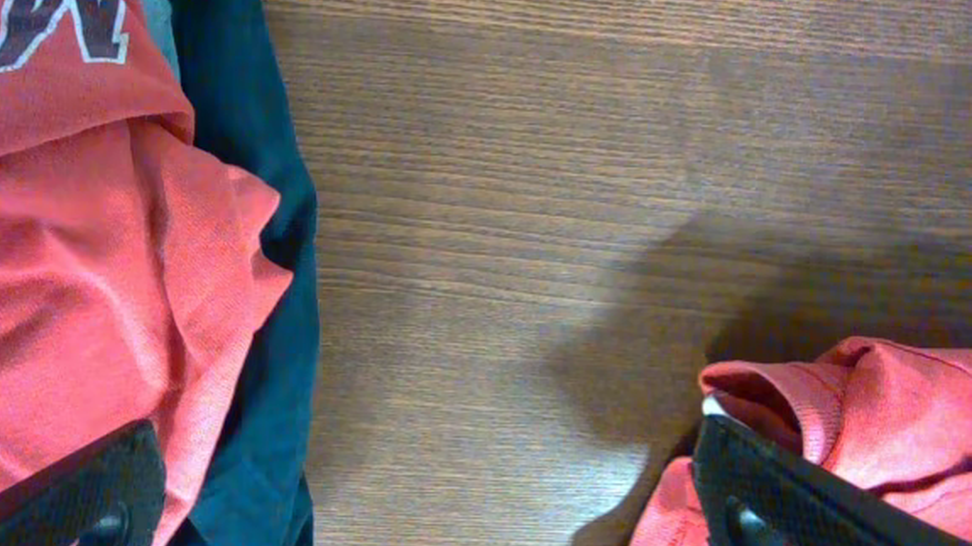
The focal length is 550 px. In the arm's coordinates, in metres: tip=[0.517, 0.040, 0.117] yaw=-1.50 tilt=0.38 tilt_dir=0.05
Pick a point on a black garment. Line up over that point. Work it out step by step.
Black garment: at (249, 519)
Going straight down, the gripper lands at: (428, 315)
Error right in the picture: about -0.052 m
Error up in the picture: about -0.049 m
Picture right, in the arm's axes = (cos(yaw), sin(yaw)) = (cos(-1.50), sin(-1.50)) = (0.071, -0.997)
Picture up, in the arm's axes = (-sin(yaw), cos(yaw)) = (0.997, 0.071)
Move = error right * picture right + error up * picture up = -0.052 * (0.071, -0.997) + (-0.049) * (0.997, 0.071) = (-0.053, 0.048) m
New position = tip + move = (0.517, 0.040) + (-0.053, 0.048) = (0.464, 0.088) m
Distance to move = sqrt((-0.053)^2 + 0.048^2) = 0.072 m
Lined up before the move (within 0.02 m)? 0.072 >= 0.02, so no
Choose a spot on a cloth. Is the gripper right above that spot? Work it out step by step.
Cloth: at (864, 409)
Going straight down, the gripper lands at: (428, 315)
Error right in the picture: about 0.134 m
Error up in the picture: about -0.019 m
Picture right, in the arm's axes = (cos(yaw), sin(yaw)) = (cos(-1.50), sin(-1.50)) = (0.071, -0.997)
Picture up, in the arm's axes = (-sin(yaw), cos(yaw)) = (0.997, 0.071)
Move = error right * picture right + error up * picture up = 0.134 * (0.071, -0.997) + (-0.019) * (0.997, 0.071) = (-0.009, -0.135) m
New position = tip + move = (0.517, 0.040) + (-0.009, -0.135) = (0.508, -0.095) m
Distance to move = sqrt((-0.009)^2 + (-0.135)^2) = 0.135 m
Lined up (within 0.02 m)? 0.135 >= 0.02, so no
